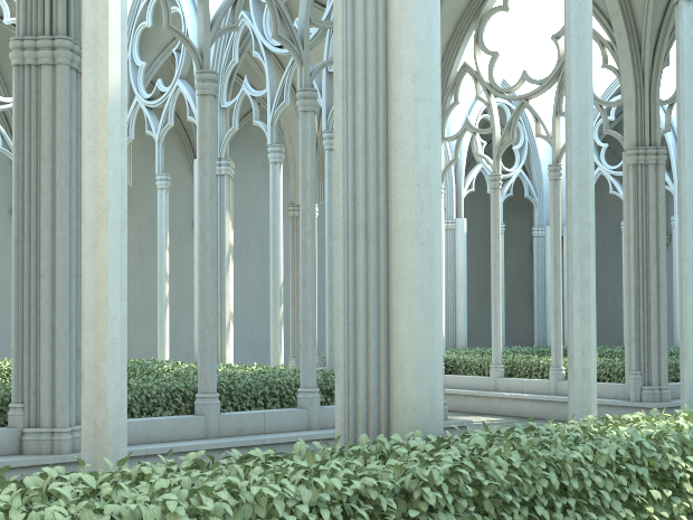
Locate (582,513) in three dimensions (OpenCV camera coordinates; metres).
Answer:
(1.15, 1.24, 4.83)

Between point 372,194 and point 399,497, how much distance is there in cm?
174

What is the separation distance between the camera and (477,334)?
1208 inches

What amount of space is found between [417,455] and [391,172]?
147 cm

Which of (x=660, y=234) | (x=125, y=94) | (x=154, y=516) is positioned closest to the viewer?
(x=154, y=516)

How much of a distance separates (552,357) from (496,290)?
165 cm

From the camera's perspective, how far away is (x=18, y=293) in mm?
8723

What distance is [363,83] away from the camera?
17.2ft

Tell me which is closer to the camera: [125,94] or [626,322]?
[125,94]

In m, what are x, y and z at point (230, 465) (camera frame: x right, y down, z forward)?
(-0.50, 0.88, 4.21)

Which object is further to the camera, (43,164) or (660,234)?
(660,234)

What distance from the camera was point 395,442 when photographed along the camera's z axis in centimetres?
472

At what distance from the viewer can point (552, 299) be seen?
1602 cm

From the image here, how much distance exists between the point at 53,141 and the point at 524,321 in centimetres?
2491

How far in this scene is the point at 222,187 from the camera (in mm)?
15279

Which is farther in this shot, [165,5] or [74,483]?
[165,5]

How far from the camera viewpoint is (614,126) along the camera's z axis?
2914 cm

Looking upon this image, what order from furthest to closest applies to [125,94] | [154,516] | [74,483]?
[125,94] → [74,483] → [154,516]

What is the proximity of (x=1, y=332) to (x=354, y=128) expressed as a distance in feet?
58.6

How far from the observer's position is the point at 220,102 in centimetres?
1530

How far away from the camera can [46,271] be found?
871 centimetres

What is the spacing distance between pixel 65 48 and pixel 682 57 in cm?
518

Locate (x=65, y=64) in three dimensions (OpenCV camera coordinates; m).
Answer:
(-2.51, -1.74, 8.85)
